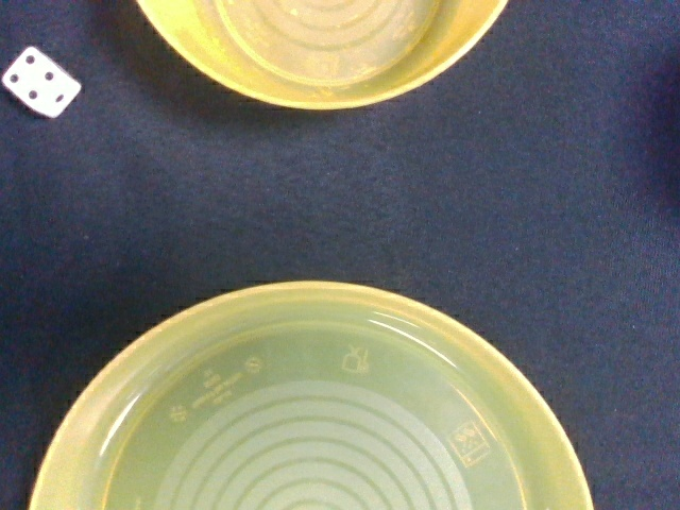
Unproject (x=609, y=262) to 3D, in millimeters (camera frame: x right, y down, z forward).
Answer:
(94, 2, 229)

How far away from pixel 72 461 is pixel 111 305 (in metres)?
0.054

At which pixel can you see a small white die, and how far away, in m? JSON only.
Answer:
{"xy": [41, 82], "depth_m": 0.225}

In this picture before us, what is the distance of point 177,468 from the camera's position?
0.751ft

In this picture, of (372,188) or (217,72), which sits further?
(372,188)

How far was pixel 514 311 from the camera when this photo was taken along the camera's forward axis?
0.229 meters

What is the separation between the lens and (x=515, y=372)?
0.216 m

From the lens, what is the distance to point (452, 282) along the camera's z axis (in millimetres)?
230

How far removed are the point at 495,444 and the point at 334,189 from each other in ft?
0.347

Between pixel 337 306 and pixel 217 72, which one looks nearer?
pixel 217 72

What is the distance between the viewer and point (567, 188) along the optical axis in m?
0.230

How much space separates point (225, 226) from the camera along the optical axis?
0.760 ft

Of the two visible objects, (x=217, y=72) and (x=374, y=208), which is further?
(x=374, y=208)

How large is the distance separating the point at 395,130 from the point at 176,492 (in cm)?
15.0

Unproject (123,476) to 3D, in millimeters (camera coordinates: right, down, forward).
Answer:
(-76, 77, 229)

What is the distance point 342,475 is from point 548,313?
0.302 ft

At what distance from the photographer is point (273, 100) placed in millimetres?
188

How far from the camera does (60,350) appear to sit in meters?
0.232
